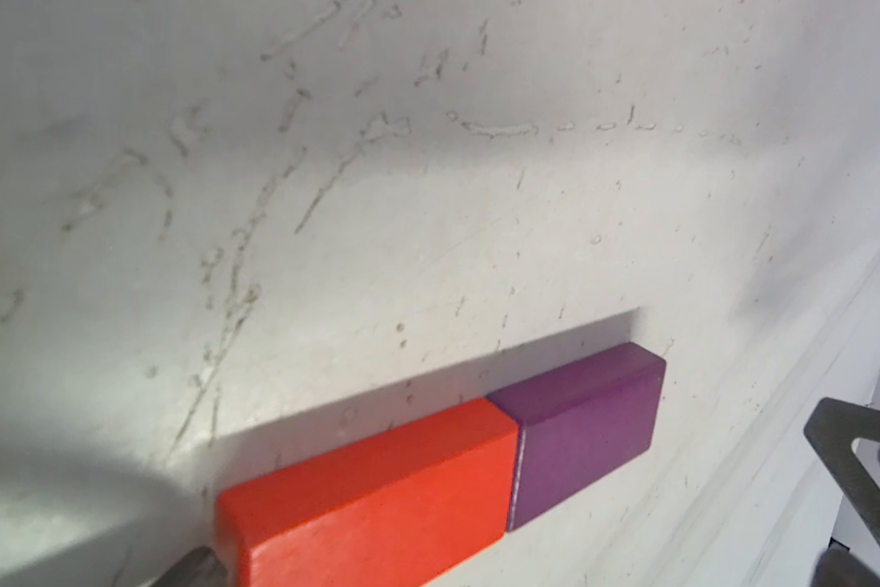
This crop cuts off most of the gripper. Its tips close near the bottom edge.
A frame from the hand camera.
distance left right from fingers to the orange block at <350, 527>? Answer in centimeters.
Around 3 centimeters to the left.
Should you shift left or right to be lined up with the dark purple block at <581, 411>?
Right for the dark purple block at <581, 411>.
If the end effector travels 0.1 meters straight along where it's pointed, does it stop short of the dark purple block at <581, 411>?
No.
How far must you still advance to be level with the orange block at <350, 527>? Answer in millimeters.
The orange block at <350, 527> is 12 millimeters ahead.
